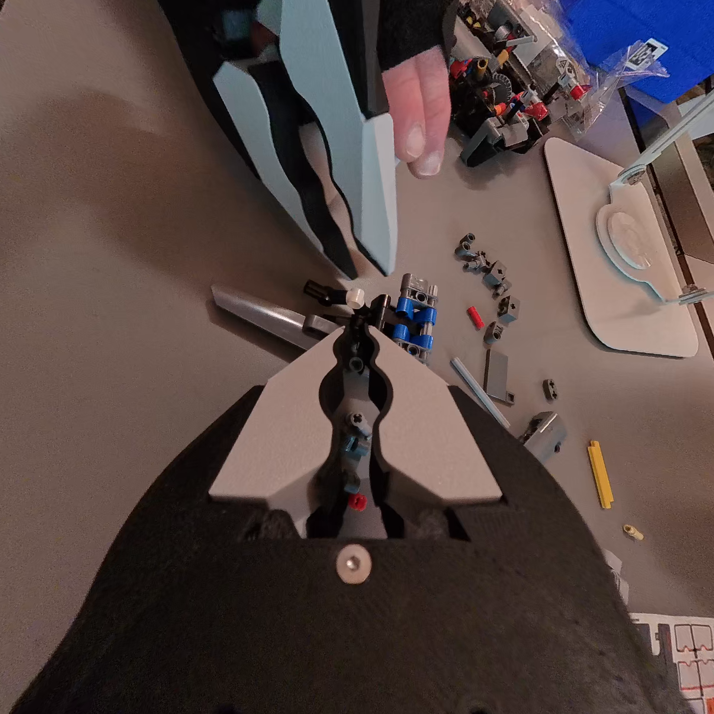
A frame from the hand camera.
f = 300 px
Operator: Distance of the point at (655, 573) from the lens in centimetres? No need to be exact. Leave out the unit.
Robot: 21
Operator: Can you tell how far the point at (385, 411) is from the camera in centimetres? No need to be exact. Leave out the unit.
Robot: 9
Operator: Find the distance between the point at (137, 188) and the camera. (in centimetres) No need to be exact. Leave out the unit.
Robot: 15
Operator: What's the z-distance of the point at (126, 382) from the camera in centimetres? No need to be exact. Leave out the unit.
Robot: 13
Operator: At what distance from the camera does the point at (585, 129) appear in centimetres? No need to be exact. Leave out the unit.
Robot: 32
